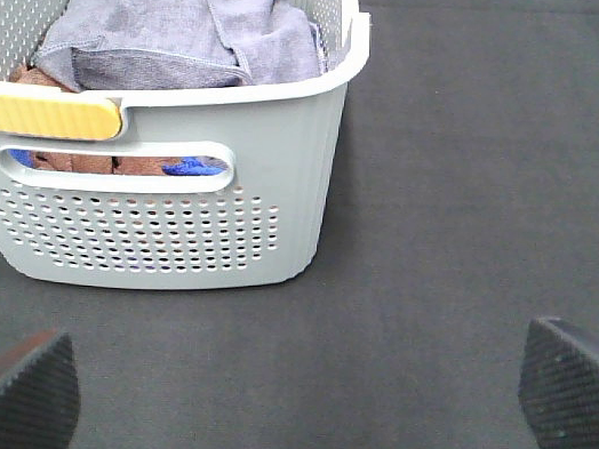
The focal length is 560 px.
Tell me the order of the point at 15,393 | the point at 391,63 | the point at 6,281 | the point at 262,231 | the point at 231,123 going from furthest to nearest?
the point at 391,63, the point at 6,281, the point at 262,231, the point at 231,123, the point at 15,393

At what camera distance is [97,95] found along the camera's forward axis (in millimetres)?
256

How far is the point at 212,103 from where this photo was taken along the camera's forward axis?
0.846ft

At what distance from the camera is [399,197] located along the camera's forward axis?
48.3cm

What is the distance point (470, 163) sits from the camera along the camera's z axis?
51.1cm

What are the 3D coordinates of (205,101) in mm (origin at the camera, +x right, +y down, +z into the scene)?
(-43, -56, 257)

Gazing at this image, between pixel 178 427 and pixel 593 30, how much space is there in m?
0.617

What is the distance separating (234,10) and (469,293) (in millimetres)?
324

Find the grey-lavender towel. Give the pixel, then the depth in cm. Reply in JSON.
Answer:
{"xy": [173, 29], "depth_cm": 51.1}

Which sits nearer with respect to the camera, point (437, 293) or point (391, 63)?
point (437, 293)

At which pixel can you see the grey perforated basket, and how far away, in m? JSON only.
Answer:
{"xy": [160, 214], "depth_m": 0.331}

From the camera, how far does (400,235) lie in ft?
1.500

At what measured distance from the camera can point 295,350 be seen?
0.391m

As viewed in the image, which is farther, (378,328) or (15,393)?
(378,328)

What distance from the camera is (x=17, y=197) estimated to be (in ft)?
1.062

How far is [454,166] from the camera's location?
50.9 cm

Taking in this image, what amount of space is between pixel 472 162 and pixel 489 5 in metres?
0.275

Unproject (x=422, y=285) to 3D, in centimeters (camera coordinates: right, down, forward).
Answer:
(9.3, 4.6, 42.8)

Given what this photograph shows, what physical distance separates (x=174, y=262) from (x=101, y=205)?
0.233ft

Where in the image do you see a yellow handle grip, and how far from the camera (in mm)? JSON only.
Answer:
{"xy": [23, 110], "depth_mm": 257}
